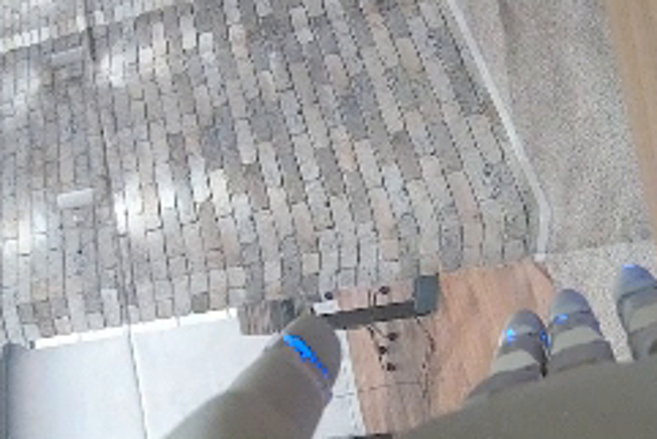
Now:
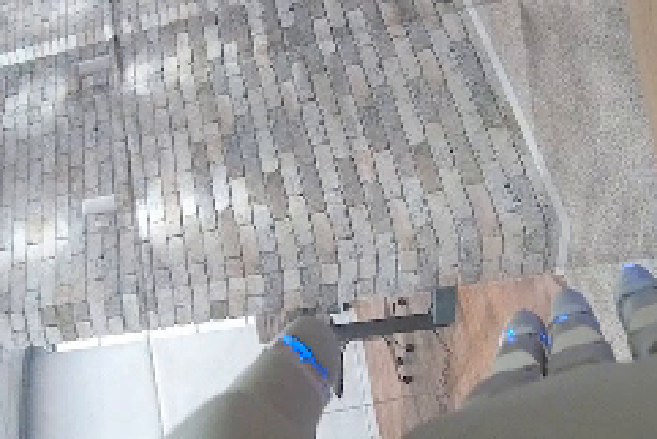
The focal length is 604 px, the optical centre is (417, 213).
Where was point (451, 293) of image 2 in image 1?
[432, 280]
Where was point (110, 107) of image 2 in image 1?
[85, 100]
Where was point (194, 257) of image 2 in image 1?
[175, 250]
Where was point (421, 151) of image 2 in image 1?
[400, 140]
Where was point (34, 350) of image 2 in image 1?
[12, 347]
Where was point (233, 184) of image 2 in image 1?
[211, 175]
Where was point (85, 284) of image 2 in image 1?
[63, 280]
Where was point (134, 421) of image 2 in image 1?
[117, 416]
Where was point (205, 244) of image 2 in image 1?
[185, 236]
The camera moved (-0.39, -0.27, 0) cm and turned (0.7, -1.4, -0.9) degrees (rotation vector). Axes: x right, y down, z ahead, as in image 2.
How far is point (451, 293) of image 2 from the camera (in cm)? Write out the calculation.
Match in image 1: (432, 280)
Lens distortion: small
With the camera's turn undone = (432, 280) rotated by (-0.7, 1.4, 0.9) degrees = (446, 288)
Shift in x = 446 - 451 = -5 px, too small to triangulate
Depth ~ 54.2 cm
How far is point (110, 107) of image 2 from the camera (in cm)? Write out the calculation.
Match in image 1: (85, 100)
Lens distortion: small, but non-square pixels can throw off triangulation
Depth ~ 61.9 cm
